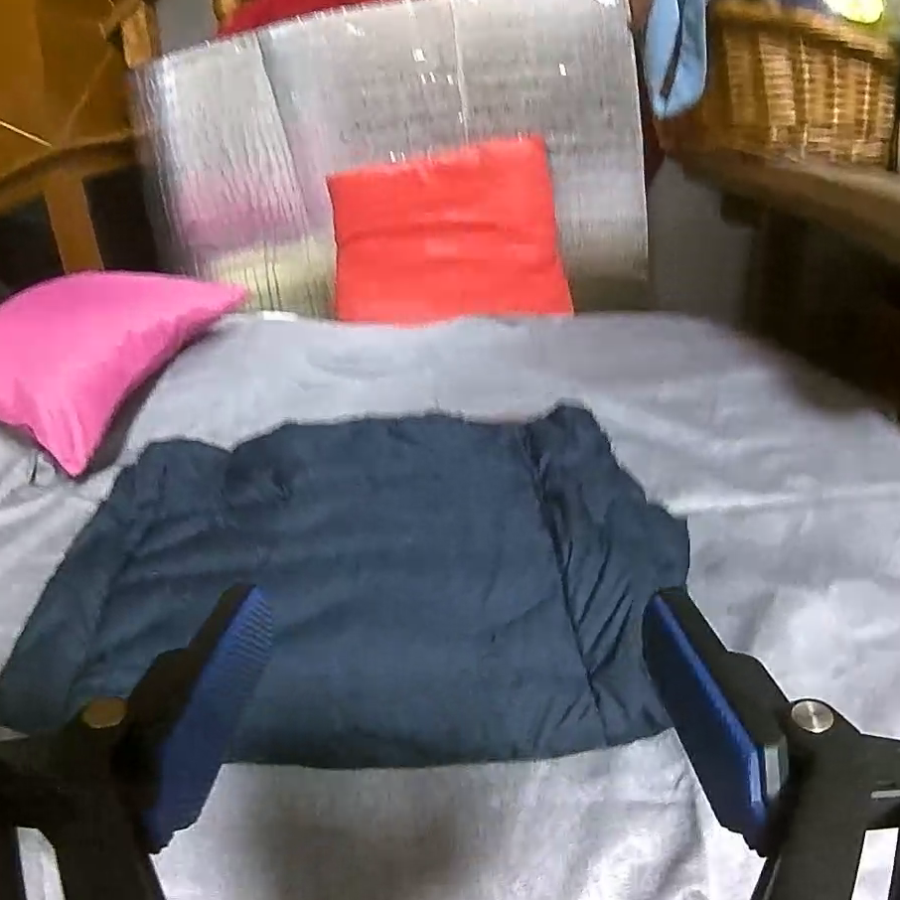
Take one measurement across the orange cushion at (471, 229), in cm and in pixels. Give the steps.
Real span ≈ 39.1 cm
Opposite edges: (335, 239), (555, 224)
Span in pixels = √((555 − 335)² + (239 − 224)²) = 221 px
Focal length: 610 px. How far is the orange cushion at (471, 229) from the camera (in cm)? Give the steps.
Distance from the camera = focal length × real span / span in pixels = 610 × 39.1 / 221 = 107.9 cm
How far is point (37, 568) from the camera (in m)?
0.510
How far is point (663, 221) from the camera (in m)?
1.092
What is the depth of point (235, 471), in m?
0.500
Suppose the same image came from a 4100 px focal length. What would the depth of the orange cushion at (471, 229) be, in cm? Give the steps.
Distance from the camera = focal length × real span / span in pixels = 4100 × 39.1 / 221 = 725.4 cm
